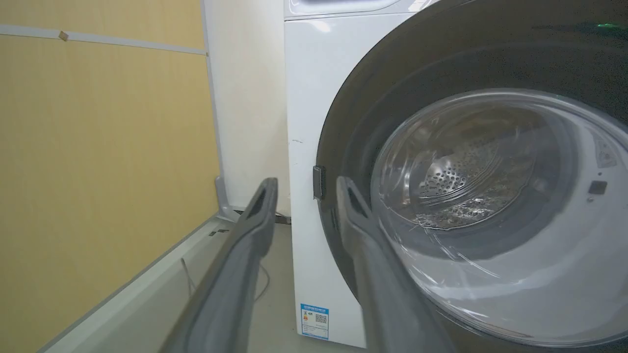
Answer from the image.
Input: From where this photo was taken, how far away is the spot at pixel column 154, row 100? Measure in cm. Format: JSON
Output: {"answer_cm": 76.7}
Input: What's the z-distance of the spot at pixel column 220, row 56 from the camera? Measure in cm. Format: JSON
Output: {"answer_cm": 97.2}
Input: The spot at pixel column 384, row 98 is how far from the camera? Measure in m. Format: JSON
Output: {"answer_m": 0.353}
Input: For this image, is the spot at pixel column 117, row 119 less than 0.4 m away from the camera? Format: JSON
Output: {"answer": false}
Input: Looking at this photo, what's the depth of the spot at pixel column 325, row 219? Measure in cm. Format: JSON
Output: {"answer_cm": 43.6}
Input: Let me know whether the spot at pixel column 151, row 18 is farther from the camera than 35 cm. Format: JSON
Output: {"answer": true}
